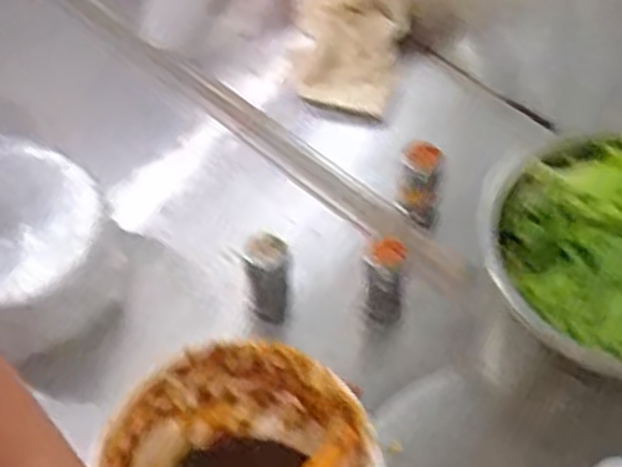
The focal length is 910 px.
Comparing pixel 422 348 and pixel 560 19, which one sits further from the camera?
pixel 560 19

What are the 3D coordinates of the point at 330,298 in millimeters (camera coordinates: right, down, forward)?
(18, 63, 871)

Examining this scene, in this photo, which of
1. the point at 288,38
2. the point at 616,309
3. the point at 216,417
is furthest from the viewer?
the point at 288,38

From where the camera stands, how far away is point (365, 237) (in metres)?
0.892

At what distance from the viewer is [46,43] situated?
108.7 cm

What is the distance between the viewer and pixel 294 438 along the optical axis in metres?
0.719

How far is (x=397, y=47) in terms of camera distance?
103.8cm

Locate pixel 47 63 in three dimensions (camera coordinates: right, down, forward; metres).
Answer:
(-0.305, -0.196, 1.072)

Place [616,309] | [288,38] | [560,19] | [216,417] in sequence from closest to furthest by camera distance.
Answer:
[216,417] < [616,309] < [560,19] < [288,38]

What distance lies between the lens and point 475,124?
0.932m

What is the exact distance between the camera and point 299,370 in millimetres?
653

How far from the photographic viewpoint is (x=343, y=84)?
1018 millimetres

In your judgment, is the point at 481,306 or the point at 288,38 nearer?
the point at 481,306

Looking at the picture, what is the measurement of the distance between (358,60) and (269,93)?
106 millimetres

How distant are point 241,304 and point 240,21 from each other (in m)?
0.392

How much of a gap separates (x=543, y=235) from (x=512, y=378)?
5.44 inches

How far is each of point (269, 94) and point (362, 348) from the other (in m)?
0.328

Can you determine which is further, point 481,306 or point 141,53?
point 141,53

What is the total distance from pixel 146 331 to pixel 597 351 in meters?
0.449

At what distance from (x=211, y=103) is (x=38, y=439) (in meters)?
0.625

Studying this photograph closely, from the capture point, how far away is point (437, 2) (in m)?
1.034

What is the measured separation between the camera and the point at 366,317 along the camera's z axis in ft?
2.805

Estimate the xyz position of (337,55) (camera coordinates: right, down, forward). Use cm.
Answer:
(3.0, -20.3, 104.2)
